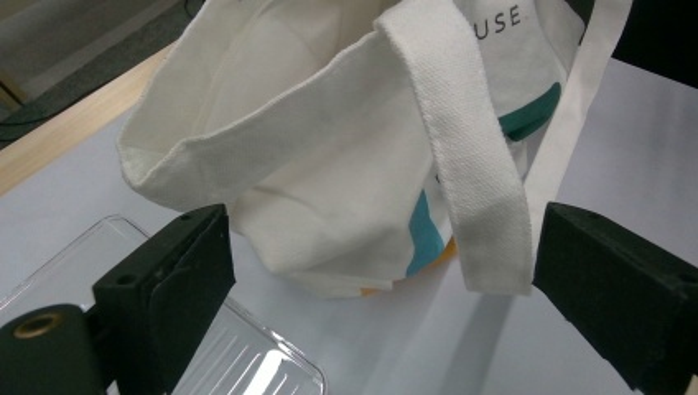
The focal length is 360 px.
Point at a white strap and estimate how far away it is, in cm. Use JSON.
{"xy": [425, 25], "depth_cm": 10.4}
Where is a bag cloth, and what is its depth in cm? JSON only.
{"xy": [318, 102], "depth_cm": 12.2}
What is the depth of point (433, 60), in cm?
10.1
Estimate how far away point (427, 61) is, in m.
0.101
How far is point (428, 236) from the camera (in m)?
0.207
